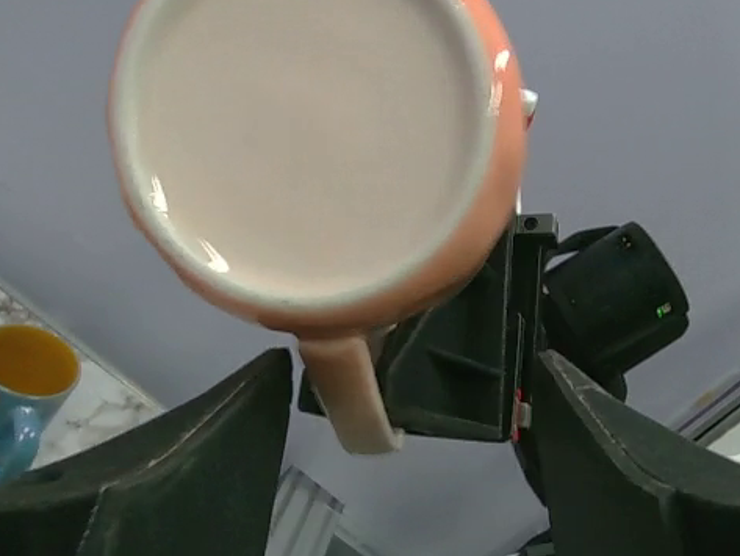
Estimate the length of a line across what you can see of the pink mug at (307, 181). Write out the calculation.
True span ≈ 7.0 cm
Edge pixels: (195, 291), (489, 5)
Span in the image = sqrt((489 - 195)^2 + (291 - 5)^2) = 410 px
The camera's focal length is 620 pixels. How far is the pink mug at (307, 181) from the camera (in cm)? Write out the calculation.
Distance = focal length * true span / span in the image = 620 * 7.0 / 410 = 10.6 cm
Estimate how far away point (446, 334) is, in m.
0.213
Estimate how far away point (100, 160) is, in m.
0.690
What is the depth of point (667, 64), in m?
0.581
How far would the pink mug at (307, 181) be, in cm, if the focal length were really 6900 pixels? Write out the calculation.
Distance = focal length * true span / span in the image = 6900 * 7.0 / 410 = 117.8 cm
